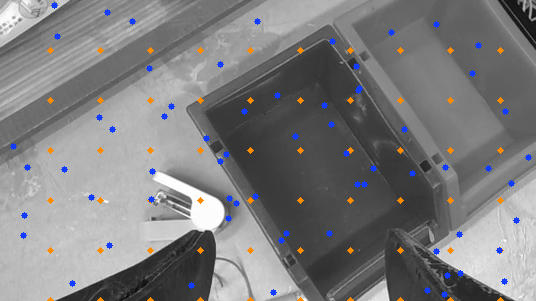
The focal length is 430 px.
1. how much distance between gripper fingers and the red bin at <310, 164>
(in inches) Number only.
8.6
